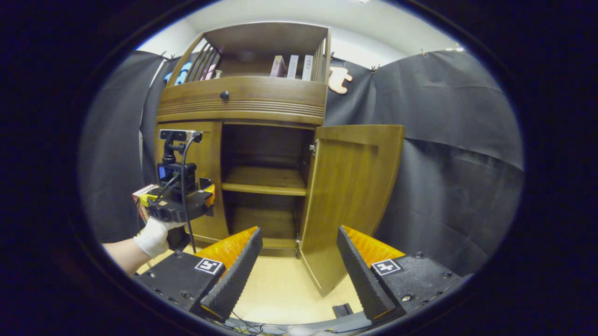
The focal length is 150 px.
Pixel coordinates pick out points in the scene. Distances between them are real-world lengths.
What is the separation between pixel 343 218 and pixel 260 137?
0.546 meters

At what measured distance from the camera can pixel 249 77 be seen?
31.6cm

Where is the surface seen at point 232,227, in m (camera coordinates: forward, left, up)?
(0.551, 0.288, -0.272)

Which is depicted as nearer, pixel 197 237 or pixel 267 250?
pixel 197 237

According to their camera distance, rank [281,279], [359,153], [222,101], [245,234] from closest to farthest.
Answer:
[245,234] → [359,153] → [222,101] → [281,279]

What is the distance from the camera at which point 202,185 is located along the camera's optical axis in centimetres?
35.1

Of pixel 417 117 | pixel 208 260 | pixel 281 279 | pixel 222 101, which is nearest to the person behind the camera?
pixel 208 260

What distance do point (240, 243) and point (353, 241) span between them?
99 millimetres

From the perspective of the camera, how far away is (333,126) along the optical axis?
11.73 inches

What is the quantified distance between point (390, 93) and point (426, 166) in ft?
2.021

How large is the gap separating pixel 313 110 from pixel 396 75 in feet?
2.932

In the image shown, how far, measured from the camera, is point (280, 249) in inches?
19.35

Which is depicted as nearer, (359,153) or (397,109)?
(359,153)

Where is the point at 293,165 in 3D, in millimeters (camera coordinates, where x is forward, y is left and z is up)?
(722, 33, 31)

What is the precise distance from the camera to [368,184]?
0.205m

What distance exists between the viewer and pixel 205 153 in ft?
1.176

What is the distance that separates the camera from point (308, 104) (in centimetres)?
36.3

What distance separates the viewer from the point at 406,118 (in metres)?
0.641

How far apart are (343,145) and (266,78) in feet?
0.975

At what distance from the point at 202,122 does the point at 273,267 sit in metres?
0.632

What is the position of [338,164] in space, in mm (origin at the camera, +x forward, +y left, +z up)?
(290, -75, 17)

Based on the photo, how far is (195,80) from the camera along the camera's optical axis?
1.366 ft
